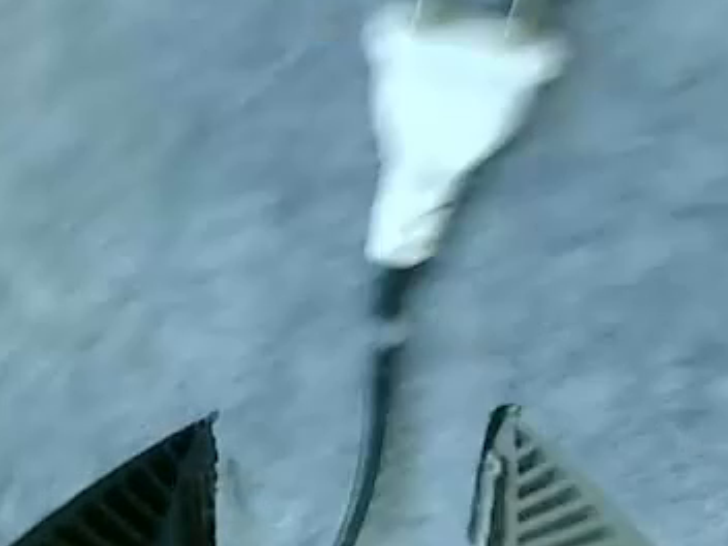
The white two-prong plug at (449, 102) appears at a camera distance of 14.4 centimetres.
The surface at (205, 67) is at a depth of 13.9 centimetres.
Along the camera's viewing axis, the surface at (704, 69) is 15.1 centimetres out.
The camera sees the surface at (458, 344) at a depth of 17.2 centimetres.
